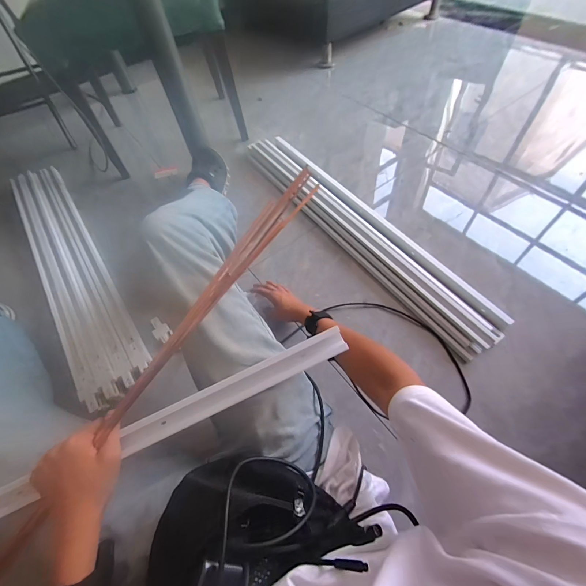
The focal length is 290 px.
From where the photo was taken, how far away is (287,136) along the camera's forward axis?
3.548ft

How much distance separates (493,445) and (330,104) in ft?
4.33

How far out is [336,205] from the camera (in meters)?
0.82

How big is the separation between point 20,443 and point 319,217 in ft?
2.48

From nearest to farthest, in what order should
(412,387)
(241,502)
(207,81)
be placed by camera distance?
1. (241,502)
2. (412,387)
3. (207,81)

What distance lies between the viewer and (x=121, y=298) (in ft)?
2.50

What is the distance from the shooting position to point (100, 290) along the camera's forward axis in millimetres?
757

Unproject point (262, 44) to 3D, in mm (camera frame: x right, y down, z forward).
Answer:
(-158, -1300, 1534)

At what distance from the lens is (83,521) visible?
0.32m

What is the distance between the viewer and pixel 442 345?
2.020 ft

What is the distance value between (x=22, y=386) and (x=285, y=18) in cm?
177.3

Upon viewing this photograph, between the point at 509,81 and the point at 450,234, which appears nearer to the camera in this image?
the point at 450,234

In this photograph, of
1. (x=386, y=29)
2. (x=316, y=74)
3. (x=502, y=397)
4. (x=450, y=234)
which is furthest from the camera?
(x=386, y=29)

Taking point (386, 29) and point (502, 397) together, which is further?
point (386, 29)

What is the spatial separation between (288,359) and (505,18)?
2.19 metres

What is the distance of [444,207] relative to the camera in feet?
2.74

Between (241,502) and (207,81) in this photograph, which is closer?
(241,502)

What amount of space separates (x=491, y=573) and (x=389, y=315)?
0.53m

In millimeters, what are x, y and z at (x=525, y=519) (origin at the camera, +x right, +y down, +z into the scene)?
(148, 145, 187)

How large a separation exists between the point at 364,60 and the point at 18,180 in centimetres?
149.7

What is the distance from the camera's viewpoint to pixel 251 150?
1010mm

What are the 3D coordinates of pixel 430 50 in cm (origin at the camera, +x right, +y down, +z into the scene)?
(68.1, -120.4, 145.5)

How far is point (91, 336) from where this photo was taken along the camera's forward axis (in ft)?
2.20
